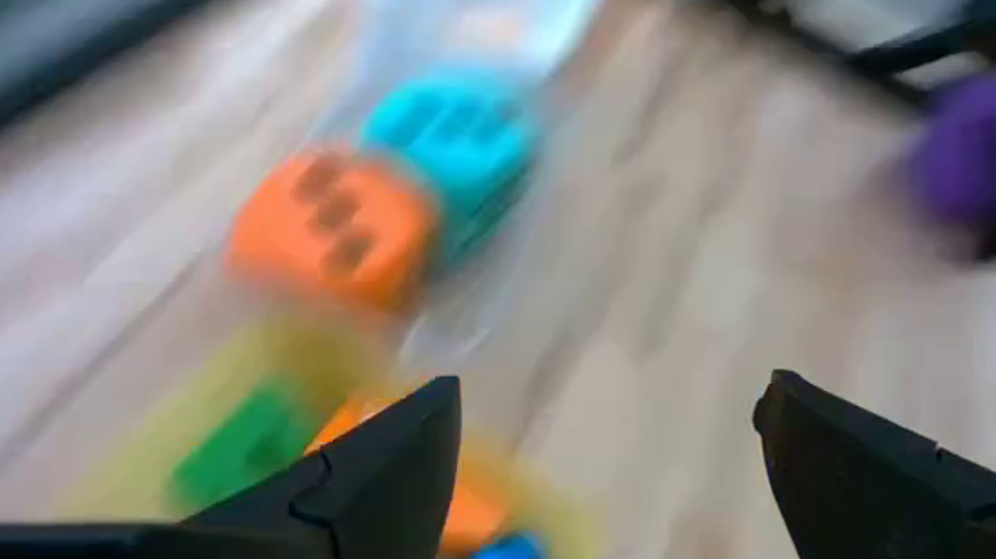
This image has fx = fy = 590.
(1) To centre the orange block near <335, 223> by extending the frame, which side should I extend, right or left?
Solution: Left
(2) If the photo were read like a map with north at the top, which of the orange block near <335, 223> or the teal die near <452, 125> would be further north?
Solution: The teal die
